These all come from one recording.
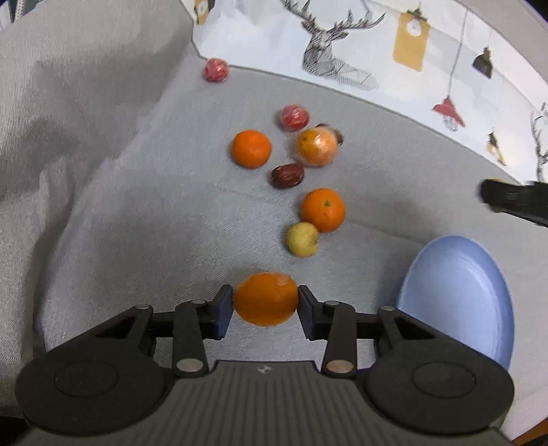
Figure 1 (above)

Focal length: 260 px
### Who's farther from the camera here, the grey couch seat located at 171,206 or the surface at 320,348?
The grey couch seat located at 171,206

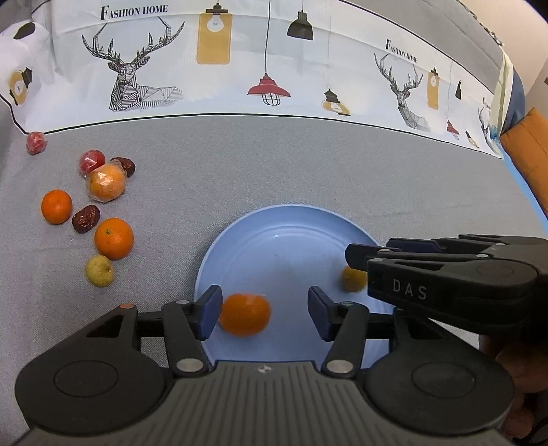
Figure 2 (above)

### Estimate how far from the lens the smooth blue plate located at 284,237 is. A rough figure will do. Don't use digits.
Twenty-six centimetres

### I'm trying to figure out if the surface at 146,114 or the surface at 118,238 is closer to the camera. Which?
The surface at 118,238

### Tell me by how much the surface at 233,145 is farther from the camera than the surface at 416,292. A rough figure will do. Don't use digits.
Twenty-three centimetres

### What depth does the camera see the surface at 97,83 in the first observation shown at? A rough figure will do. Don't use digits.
Fifteen centimetres

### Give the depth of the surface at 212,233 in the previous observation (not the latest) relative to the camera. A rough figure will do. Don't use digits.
Twenty-one centimetres

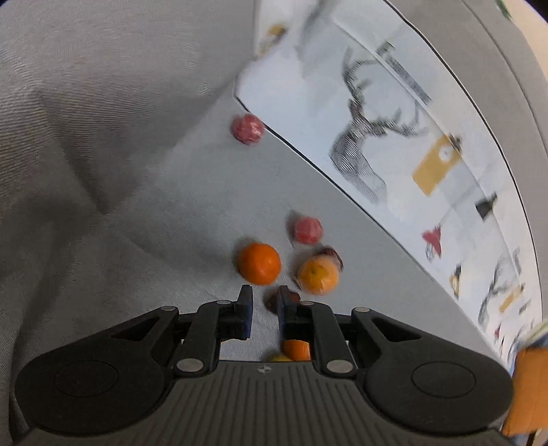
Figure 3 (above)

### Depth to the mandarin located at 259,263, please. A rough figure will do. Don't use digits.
Twenty-one centimetres

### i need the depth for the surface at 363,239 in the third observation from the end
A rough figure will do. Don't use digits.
Twenty-three centimetres

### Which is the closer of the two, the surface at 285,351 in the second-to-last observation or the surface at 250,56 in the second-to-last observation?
The surface at 285,351 in the second-to-last observation

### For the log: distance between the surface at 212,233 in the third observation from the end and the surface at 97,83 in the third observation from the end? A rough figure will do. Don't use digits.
Seventeen centimetres

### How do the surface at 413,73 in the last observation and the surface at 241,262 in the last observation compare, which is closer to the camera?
The surface at 241,262 in the last observation

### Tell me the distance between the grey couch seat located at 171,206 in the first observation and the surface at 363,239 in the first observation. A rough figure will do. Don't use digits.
Eighteen centimetres

